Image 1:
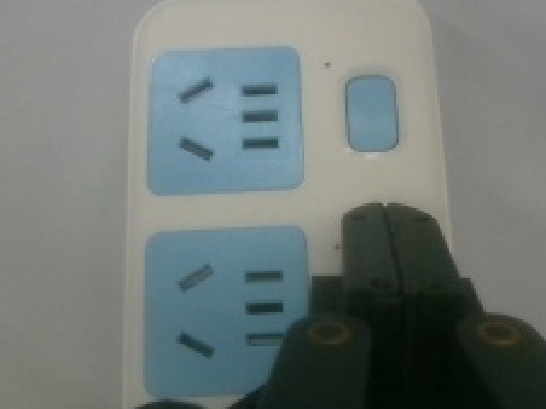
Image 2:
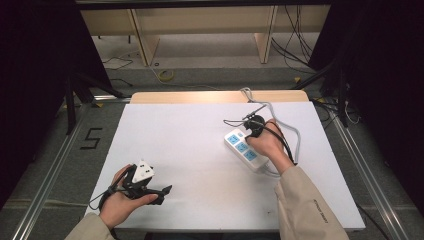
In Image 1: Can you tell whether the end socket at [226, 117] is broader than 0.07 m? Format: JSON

{"result": false}

